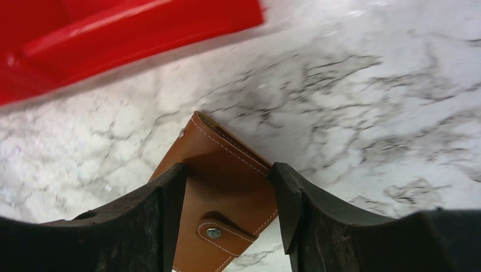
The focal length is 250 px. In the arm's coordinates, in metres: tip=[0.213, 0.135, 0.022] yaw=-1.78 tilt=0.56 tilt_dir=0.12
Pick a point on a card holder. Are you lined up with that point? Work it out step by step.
Card holder: pixel (218, 170)
Going straight down, the gripper lands at: (231, 167)
Gap right in the picture ≈ -0.006 m
Gap up in the picture ≈ 0.002 m
Picture right, in the arm's axes = (cos(yaw), sin(yaw)) = (cos(-1.78), sin(-1.78)) = (-0.208, -0.978)
Picture up, in the arm's axes = (-sin(yaw), cos(yaw)) = (0.978, -0.208)
Move = gap right × picture right + gap up × picture up = -0.006 × (-0.208, -0.978) + 0.002 × (0.978, -0.208) = (0.003, 0.005) m
New position = tip + move = (0.213, 0.135) + (0.003, 0.005) = (0.216, 0.140) m
Length of the move = √(0.003² + 0.005²) = 0.006 m
Lined up (within 0.02 m)? 0.006 < 0.02, so yes
